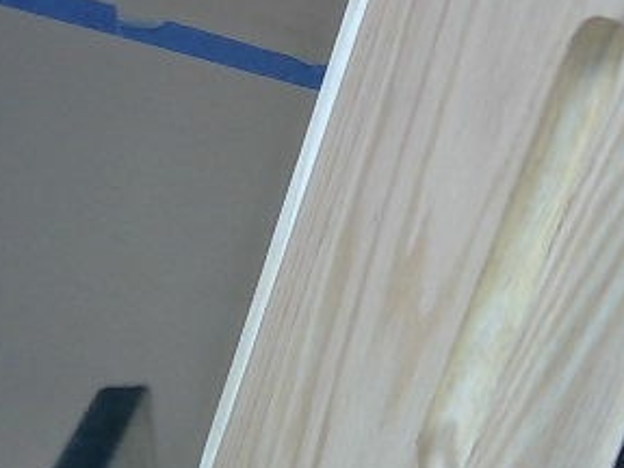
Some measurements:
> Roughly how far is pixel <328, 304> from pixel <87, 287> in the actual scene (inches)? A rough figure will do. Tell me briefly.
Around 4 inches, point to point.
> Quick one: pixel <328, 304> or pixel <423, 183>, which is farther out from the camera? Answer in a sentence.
I think pixel <328, 304>.
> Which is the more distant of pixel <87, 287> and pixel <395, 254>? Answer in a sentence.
I think pixel <87, 287>.
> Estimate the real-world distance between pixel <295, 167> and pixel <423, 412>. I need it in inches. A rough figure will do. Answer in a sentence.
It's about 6 inches.
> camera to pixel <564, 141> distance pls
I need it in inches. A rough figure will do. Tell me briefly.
About 9 inches.
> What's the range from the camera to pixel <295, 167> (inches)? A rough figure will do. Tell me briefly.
About 15 inches from the camera.
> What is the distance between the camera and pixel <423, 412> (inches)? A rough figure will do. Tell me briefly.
10 inches, roughly.
